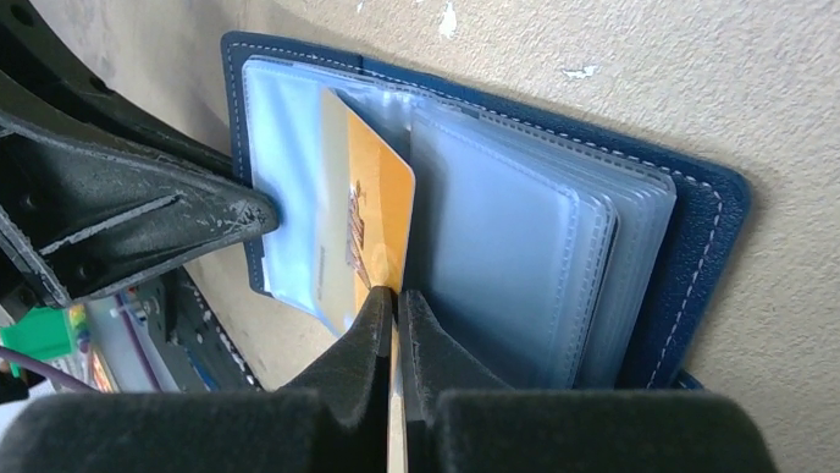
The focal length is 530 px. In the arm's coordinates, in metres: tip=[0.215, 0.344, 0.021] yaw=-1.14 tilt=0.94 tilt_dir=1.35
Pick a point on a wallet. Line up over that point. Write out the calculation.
Wallet: pixel (576, 225)
Spot straight below the gripper: (430, 280)
Gap right in the image ≈ 0.054 m
Gap up in the image ≈ 0.037 m
Image right, in the arm's axes = (cos(yaw), sin(yaw)) = (cos(-1.14), sin(-1.14)) = (0.418, -0.909)
Image up, in the arm's axes = (-sin(yaw), cos(yaw)) = (0.909, 0.418)
Move = gap right × image right + gap up × image up = 0.054 × (0.418, -0.909) + 0.037 × (0.909, 0.418) = (0.056, -0.034) m
New position = tip + move = (0.215, 0.344) + (0.056, -0.034) = (0.271, 0.310) m
Distance to move = √(0.056² + (-0.034)²) = 0.066 m
Lined up already (within 0.02 m)? 0.066 ≥ 0.02, so no
